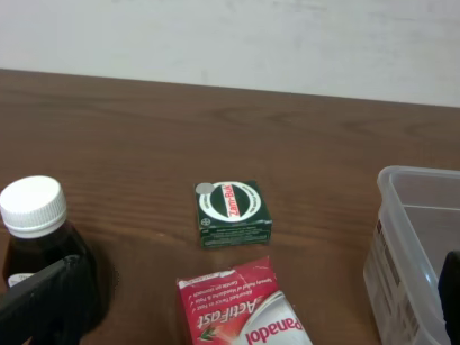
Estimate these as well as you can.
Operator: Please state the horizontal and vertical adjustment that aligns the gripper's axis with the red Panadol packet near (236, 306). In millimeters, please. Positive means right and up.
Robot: (-13, -125)
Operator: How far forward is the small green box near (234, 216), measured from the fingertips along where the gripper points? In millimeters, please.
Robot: 188
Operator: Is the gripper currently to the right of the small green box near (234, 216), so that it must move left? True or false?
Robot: True
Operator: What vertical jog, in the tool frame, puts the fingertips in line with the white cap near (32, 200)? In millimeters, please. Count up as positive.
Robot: -39
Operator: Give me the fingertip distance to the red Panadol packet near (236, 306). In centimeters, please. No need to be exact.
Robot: 16
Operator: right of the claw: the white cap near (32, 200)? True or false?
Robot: False
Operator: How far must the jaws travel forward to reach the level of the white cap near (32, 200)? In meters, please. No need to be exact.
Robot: 0.09
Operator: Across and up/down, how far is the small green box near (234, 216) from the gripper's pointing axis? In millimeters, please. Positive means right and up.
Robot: (-20, -126)
